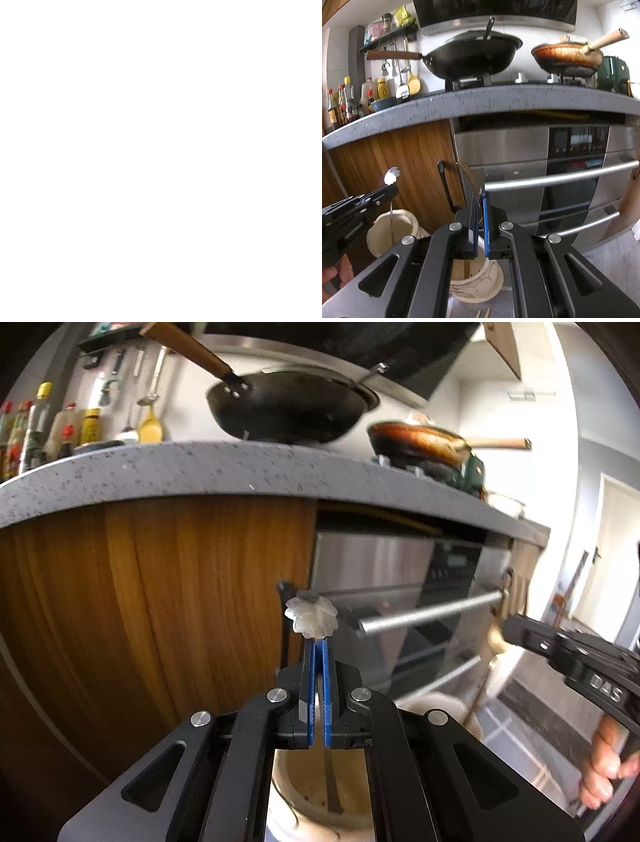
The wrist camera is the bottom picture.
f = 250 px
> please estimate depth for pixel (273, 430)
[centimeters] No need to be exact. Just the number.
39
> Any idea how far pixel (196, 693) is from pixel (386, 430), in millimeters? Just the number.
693
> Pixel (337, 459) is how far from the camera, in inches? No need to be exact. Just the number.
8
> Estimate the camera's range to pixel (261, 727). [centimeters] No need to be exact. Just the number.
6
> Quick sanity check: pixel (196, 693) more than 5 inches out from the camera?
yes
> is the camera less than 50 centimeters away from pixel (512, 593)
no
